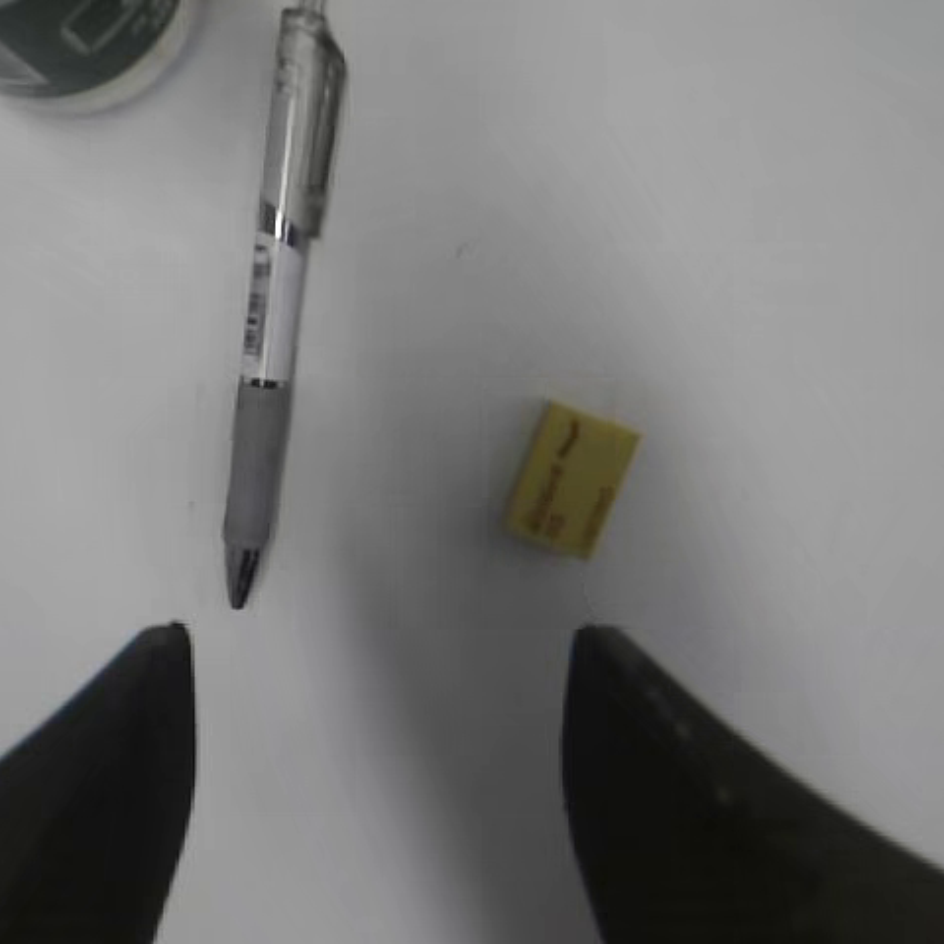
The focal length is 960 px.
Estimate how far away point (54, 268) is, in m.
0.22
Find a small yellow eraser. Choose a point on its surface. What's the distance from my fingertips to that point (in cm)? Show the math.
Where the fingertips would meet: pixel (374, 689), depth ≈ 12.0 cm
Small yellow eraser: pixel (581, 453), depth ≈ 21.8 cm
Forward = object depth − fingertip depth = 21.8 − 12.0 = 9.8 cm
Right of the fingertips ≈ 4.8 cm
Down from the fingertips ≈ -2.8 cm
Straight-line distance = √(forward² + right² + down²) = √(9.8² + 4.8² + (-2.8)²) = 11.3 cm
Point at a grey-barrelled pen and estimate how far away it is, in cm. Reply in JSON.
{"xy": [309, 83], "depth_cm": 20.9}
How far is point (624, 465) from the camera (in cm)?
21.8
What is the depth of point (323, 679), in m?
0.24
